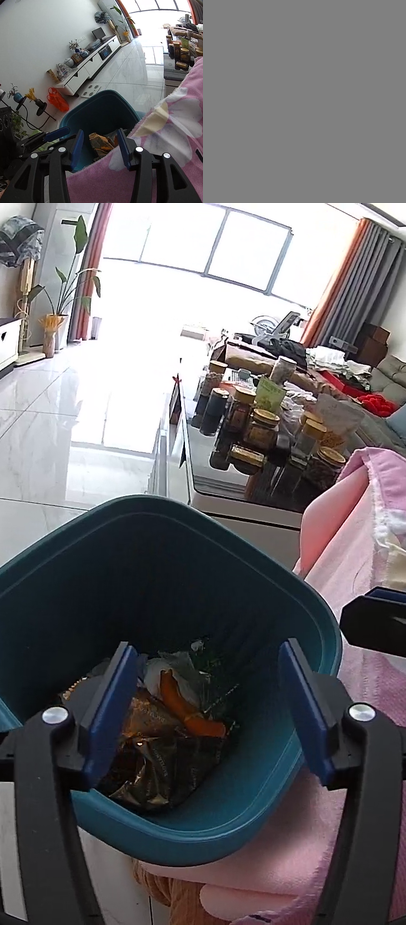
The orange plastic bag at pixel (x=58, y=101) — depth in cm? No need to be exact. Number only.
129
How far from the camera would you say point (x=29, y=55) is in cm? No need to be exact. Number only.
103
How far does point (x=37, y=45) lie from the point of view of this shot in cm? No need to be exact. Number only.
109
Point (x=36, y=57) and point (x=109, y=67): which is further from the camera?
point (x=109, y=67)
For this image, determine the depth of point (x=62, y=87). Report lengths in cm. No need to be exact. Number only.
130
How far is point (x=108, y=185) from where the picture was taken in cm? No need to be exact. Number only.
7
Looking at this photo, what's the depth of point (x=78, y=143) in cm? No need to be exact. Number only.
9
